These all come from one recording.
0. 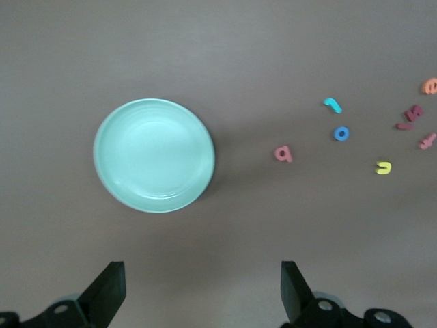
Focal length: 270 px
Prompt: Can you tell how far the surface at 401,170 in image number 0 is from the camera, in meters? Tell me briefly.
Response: Maybe 0.495 metres.

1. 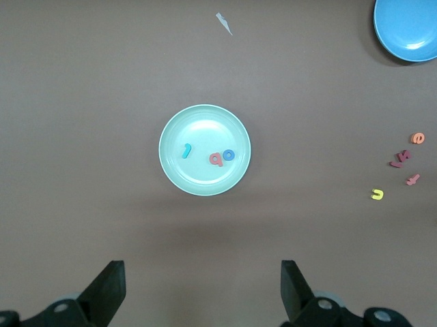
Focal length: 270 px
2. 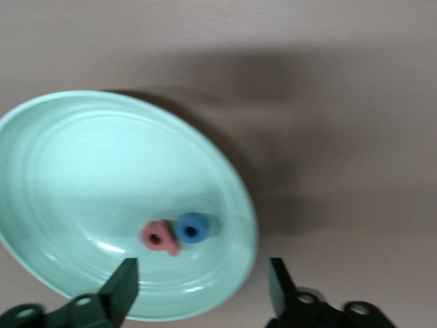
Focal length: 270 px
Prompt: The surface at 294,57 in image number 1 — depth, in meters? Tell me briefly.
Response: Somewhere near 0.574 metres.

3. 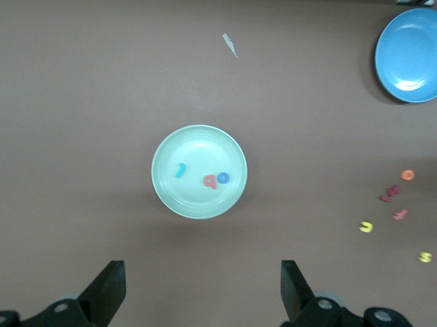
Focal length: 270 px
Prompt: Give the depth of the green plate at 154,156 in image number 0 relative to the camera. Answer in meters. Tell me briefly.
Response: 0.464 metres or so.

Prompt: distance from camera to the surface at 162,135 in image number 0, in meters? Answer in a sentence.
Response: It's 0.454 metres away.

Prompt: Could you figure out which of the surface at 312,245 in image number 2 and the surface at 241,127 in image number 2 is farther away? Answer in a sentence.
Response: I'd go with the surface at 312,245 in image number 2.

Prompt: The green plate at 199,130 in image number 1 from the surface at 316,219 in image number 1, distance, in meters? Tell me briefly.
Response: 0.342 metres

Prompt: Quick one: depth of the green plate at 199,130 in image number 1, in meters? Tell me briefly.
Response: Estimated at 0.583 metres.

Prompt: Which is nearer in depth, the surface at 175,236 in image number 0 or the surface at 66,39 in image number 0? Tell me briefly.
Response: Closer: the surface at 66,39 in image number 0

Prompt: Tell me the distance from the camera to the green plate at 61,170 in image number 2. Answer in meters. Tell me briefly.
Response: Estimated at 0.196 metres.

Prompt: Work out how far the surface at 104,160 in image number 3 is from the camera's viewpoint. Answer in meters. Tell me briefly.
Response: Approximately 0.556 metres.

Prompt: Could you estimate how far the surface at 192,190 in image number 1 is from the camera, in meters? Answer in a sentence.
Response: I'd estimate 0.583 metres.

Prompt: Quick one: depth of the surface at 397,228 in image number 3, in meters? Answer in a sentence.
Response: The depth is 0.634 metres.

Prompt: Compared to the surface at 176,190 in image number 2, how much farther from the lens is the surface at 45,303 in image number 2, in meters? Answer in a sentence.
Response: I'd say 0.088 metres.

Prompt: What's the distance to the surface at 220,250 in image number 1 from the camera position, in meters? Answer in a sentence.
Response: The surface at 220,250 in image number 1 sits about 0.626 metres away.

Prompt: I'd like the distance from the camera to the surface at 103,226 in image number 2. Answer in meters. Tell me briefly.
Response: Roughly 0.216 metres.

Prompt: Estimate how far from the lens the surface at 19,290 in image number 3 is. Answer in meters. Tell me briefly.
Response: Estimated at 0.569 metres.

